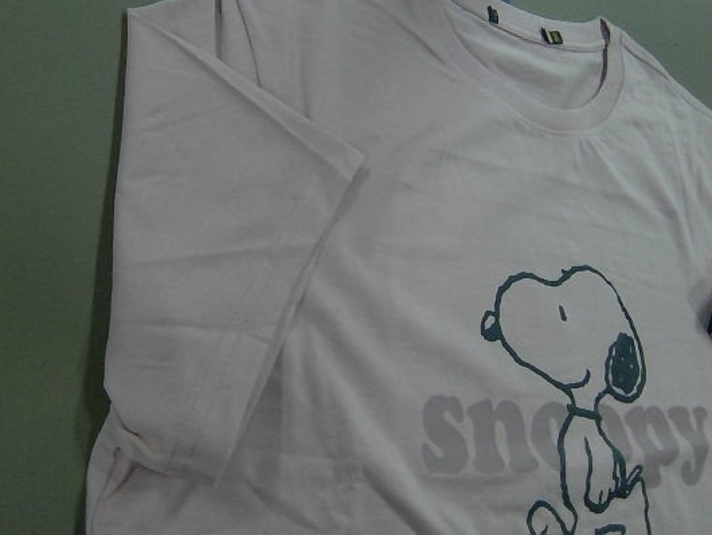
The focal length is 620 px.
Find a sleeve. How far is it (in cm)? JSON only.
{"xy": [233, 184], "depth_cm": 28.8}
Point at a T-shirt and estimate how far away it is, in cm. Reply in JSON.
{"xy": [427, 235], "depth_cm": 32.9}
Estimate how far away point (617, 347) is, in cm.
36.7
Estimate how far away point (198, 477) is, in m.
0.24
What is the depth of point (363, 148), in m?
0.33
